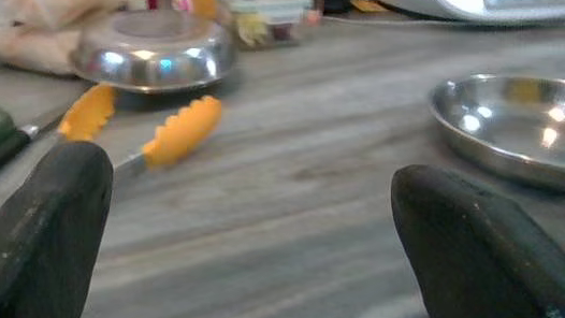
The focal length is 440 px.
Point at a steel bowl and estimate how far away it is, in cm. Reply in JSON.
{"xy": [162, 51], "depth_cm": 40.5}
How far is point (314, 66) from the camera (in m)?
0.508
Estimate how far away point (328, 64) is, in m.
0.510
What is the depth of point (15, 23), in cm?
51.6
